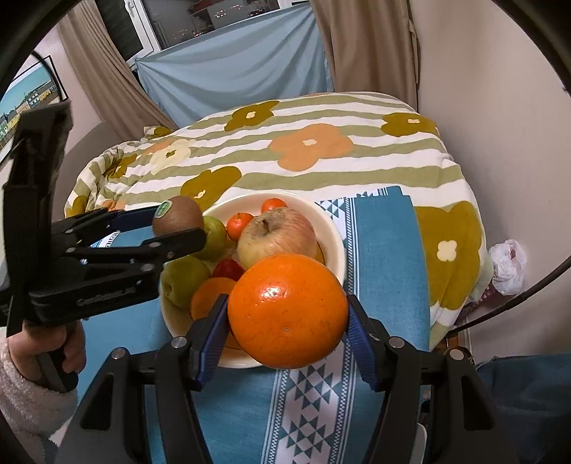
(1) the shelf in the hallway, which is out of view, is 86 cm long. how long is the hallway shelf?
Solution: 86 cm
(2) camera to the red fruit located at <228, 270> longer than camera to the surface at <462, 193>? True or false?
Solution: false
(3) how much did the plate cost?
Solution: i can't tell the plate's price from a photo.
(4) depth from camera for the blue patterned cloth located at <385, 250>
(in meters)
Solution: 0.210
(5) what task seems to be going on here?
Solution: moving fruit with a gripper
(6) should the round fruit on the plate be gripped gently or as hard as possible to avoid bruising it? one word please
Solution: gently
